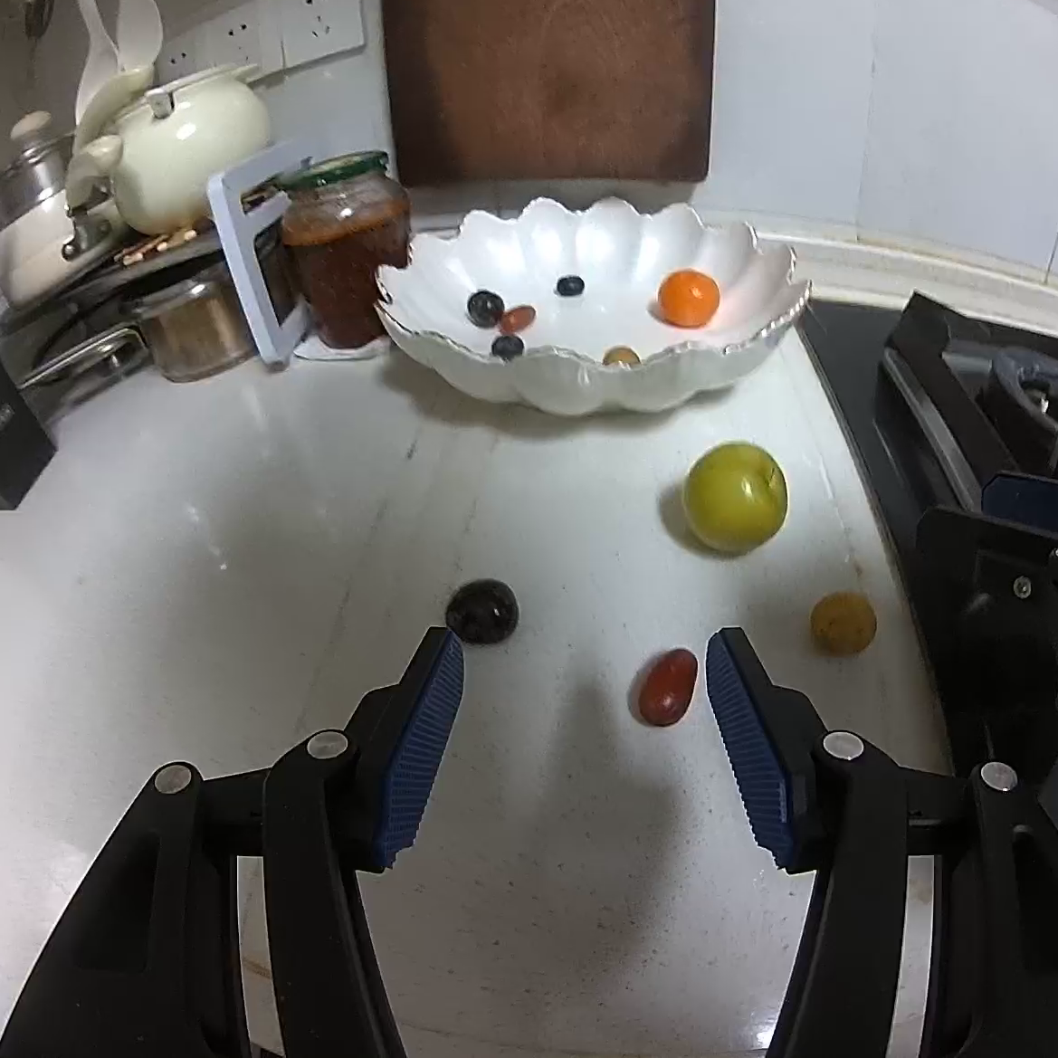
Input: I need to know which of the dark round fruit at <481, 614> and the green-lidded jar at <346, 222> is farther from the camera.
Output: The green-lidded jar.
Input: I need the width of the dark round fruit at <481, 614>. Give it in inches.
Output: 1.1 in.
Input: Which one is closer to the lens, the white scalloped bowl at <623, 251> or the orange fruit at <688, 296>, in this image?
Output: The orange fruit.
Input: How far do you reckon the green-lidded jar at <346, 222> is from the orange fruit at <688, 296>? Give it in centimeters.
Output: 24.9 cm.
